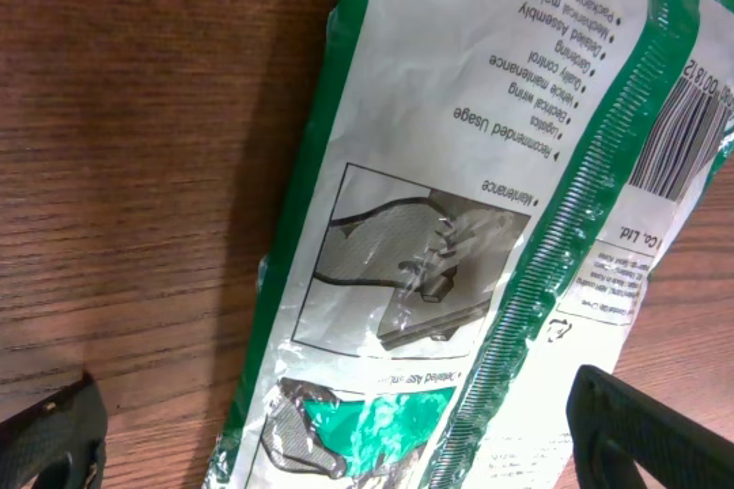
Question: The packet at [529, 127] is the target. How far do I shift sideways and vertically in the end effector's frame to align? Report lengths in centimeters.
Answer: right: 4.5 centimetres / up: 5.3 centimetres

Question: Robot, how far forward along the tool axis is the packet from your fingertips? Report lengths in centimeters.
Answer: around 2.5 centimetres

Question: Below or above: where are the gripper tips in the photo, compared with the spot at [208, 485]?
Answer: above

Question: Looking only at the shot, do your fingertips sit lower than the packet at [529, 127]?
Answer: yes

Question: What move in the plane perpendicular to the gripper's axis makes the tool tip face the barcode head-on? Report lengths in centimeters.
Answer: right: 9.4 centimetres / up: 4.4 centimetres

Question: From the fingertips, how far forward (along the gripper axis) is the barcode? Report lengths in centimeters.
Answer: around 4.3 centimetres

